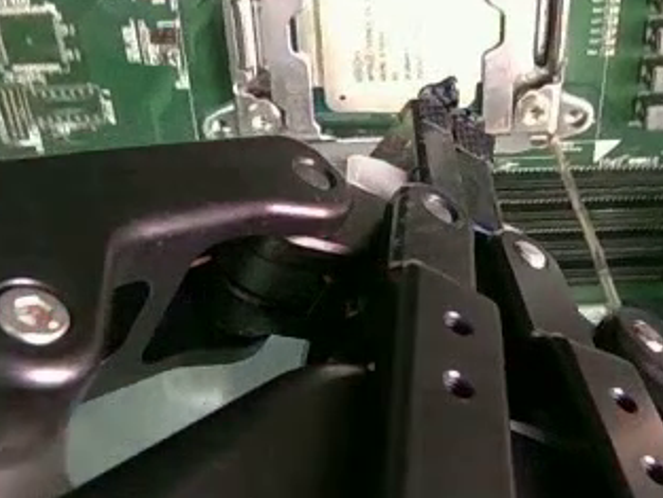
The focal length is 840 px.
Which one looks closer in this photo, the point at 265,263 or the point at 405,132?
the point at 265,263

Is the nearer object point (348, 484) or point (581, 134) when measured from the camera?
point (348, 484)

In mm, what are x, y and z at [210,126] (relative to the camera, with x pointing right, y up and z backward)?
(-32, 33, -224)

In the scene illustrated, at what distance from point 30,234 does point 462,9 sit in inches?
5.53

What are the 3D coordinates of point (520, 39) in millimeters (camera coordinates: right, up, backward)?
(46, 51, -198)

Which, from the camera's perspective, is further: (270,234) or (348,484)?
(270,234)

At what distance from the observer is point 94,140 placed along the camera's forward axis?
0.228 metres

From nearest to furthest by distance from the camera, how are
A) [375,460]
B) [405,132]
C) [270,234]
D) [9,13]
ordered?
[375,460], [270,234], [405,132], [9,13]

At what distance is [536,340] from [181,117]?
0.471 feet

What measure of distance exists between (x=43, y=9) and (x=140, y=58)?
26 mm

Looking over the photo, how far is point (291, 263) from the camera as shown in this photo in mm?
107

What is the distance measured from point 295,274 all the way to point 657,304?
0.175m

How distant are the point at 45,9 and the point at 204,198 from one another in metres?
0.135

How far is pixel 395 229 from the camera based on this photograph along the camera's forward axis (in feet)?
0.367

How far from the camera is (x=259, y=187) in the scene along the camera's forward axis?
10.3 centimetres

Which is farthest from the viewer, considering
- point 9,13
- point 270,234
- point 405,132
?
point 9,13

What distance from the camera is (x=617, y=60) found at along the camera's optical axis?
0.681ft

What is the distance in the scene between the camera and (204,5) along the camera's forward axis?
0.204m

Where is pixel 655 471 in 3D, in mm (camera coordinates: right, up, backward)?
(33, -23, -86)

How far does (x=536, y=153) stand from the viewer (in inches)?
8.85

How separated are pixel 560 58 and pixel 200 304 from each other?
0.422ft

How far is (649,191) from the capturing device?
226 mm

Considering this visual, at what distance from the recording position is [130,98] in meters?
0.220
